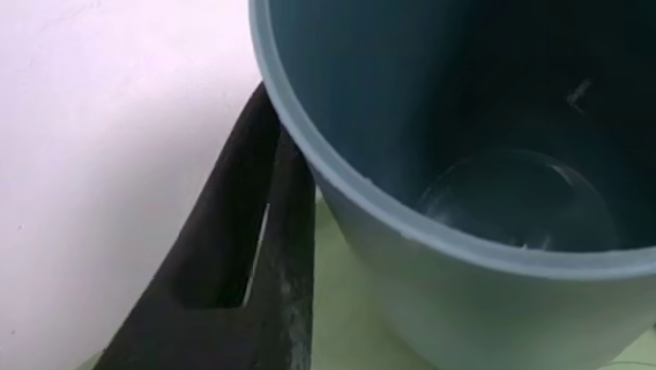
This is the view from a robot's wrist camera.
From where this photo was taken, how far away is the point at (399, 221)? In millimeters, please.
About 72mm from the camera.
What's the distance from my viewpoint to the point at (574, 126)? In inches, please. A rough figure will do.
6in from the camera.
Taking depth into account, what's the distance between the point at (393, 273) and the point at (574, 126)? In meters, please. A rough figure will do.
roughly 0.09m
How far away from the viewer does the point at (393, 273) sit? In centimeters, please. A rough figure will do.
It's 9cm away.
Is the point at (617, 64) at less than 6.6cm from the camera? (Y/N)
N
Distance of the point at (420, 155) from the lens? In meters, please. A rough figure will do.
The camera is 0.17m from the point at (420, 155).
